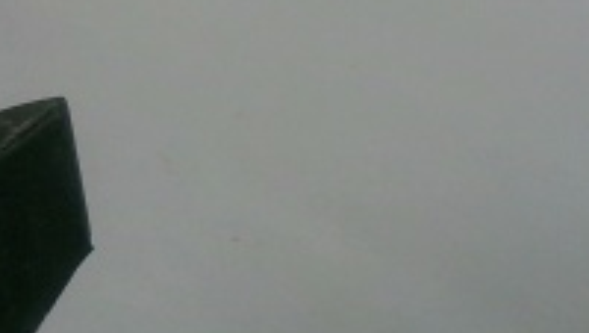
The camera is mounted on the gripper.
Input: Of the two, the surface at [54, 219] and the surface at [287, 237], which is closest to the camera?
Output: The surface at [54, 219]
Input: Taking depth into account, what's the distance between the surface at [63, 193] and the surface at [443, 86]? Roughly is fine.
Output: 7 in
Input: Using depth, how far is the surface at [287, 237] from the surface at [328, 7]? Roughly is fine.
Output: 5 in
Input: Let me know the depth of the surface at [328, 7]. Roughly is fine.
Output: 12 in
Input: Which one is closer up, the surface at [63, 193] or the surface at [463, 60]?
Output: The surface at [63, 193]
Input: How far is the surface at [416, 89] from me, looking through this camera? Roughly is fine.
Output: 10 in
Input: need distance the surface at [54, 219] to the surface at [416, 89]
Roughly is fine.
Output: 7 in
Input: Please tell me the depth of the surface at [443, 86] as seen from the camera. Roughly is fine.
Output: 10 in
